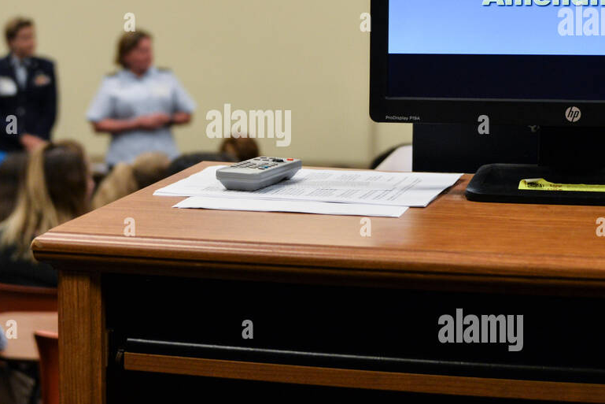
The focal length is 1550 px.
Tell me the distance from the camera to the gray remote control at (x=258, y=172). Measure in feet.

6.7

Between the monitor stand base at (x=574, y=176) and the gray remote control at (x=258, y=172), how far is it (feet)?

1.4

